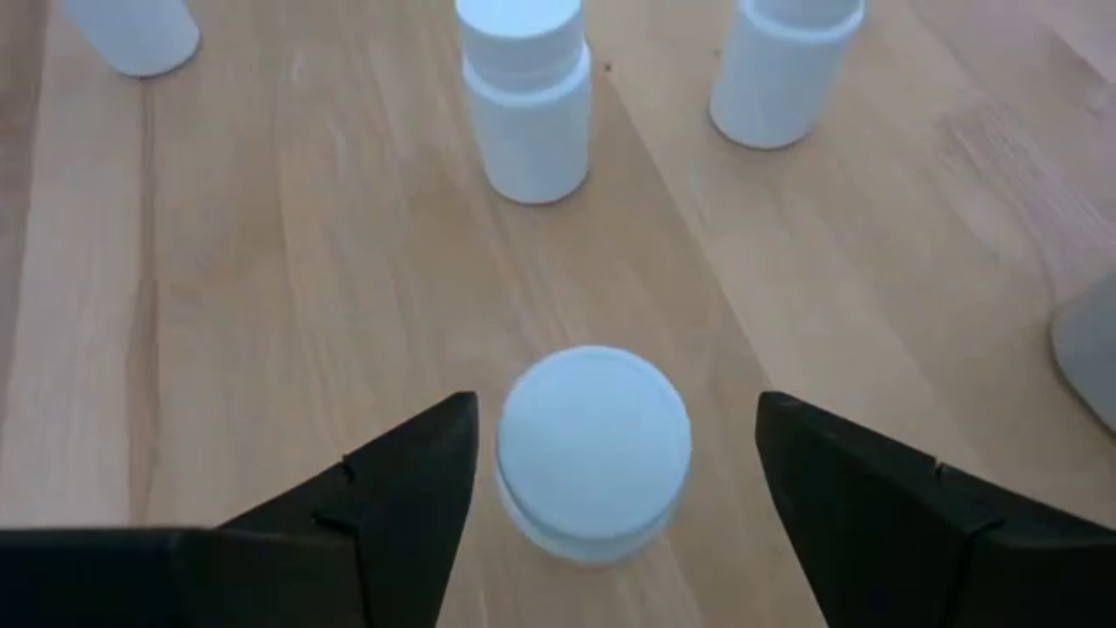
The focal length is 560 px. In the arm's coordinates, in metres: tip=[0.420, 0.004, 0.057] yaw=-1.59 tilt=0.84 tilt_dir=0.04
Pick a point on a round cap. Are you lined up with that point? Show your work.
Round cap: pixel (595, 424)
Where the gripper would land if lowered straight down: (614, 412)
Offset right in the image ≈ -0.004 m
Offset up in the image ≈ -0.005 m
Image right, in the arm's axes = (cos(yaw), sin(yaw)) = (cos(-1.59), sin(-1.59)) = (-0.019, -1.000)
Image up, in the arm's axes = (-sin(yaw), cos(yaw)) = (1.000, -0.019)
Move = offset right · image right + offset up · image up = -0.004 · (-0.019, -1.000) + (-0.005) · (1.000, -0.019) = (-0.005, 0.004) m
Target = tip + move = (0.420, 0.004) + (-0.005, 0.004) = (0.415, 0.008) m
Length of the move = √((-0.005)² + 0.004²) = 0.006 m
Lined up (within 0.02 m)? 0.006 < 0.02, so yes
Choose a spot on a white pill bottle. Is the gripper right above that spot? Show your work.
White pill bottle: pixel (525, 49)
Where the gripper would land if lowered straight down: (614, 412)
Offset right in the image ≈ -0.021 m
Offset up in the image ≈ 0.099 m
Image right, in the arm's axes = (cos(yaw), sin(yaw)) = (cos(-1.59), sin(-1.59)) = (-0.019, -1.000)
Image up, in the arm's axes = (-sin(yaw), cos(yaw)) = (1.000, -0.019)
Move = offset right · image right + offset up · image up = -0.021 · (-0.019, -1.000) + 0.099 · (1.000, -0.019) = (0.099, 0.019) m
Target = tip + move = (0.420, 0.004) + (0.099, 0.019) = (0.519, 0.023) m
Length of the move = √(0.099² + 0.019²) = 0.101 m
Lined up (within 0.02 m)? 0.101 ≥ 0.02, so no
